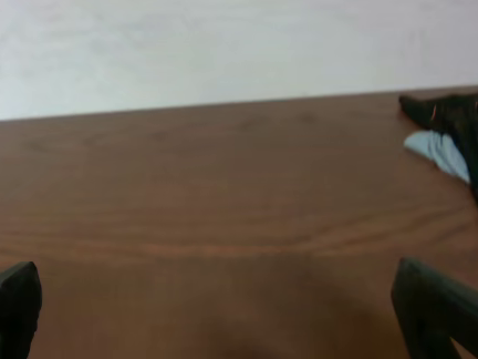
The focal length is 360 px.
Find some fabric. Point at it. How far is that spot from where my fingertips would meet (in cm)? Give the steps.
Where the fingertips would meet: at (212, 290), depth ≈ 9.5 cm
Fabric: at (429, 143), depth ≈ 41.1 cm
Forward = object depth − fingertip depth = 41.1 − 9.5 = 31.6 cm
Right of the fingertips ≈ 24.9 cm
Down from the fingertips ≈ -5.2 cm
Straight-line distance = √(forward² + right² + down²) = √(31.6² + 24.9² + (-5.2)²) = 40.6 cm
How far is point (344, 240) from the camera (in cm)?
32.1
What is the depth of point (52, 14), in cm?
53.9
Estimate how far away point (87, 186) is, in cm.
43.4
